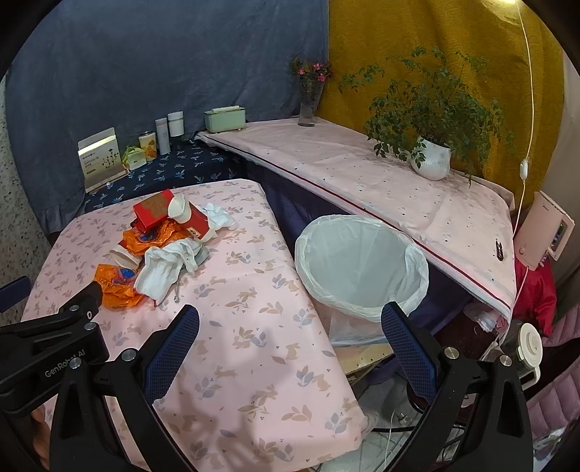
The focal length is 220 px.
[request] For this image, is the camera closer to the surface at (407, 288) or not, when compared with the thin white plastic bag located at (358, 268)?
[reply] yes
[request] How far away does the surface at (268, 115) sit from the point where this was shot in inches?
[reply] The camera is 48.0 inches from the surface at (268, 115).
[request] Check which of the surface at (142, 297) and the surface at (331, 70) is farther from the camera.
[reply] the surface at (331, 70)
[request] What's the straight distance from the surface at (331, 70) over to the thin white plastic bag located at (358, 268) in inches?
[reply] Looks like 43.7 inches.
